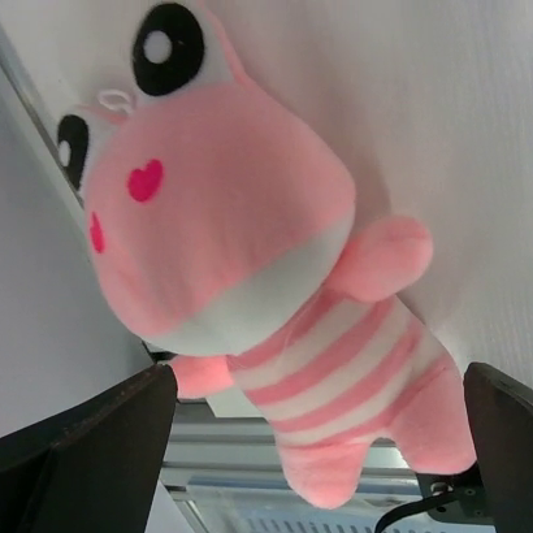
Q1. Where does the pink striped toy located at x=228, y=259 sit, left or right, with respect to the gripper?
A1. Left

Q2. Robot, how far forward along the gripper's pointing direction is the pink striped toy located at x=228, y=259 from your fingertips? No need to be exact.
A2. 0.03 m

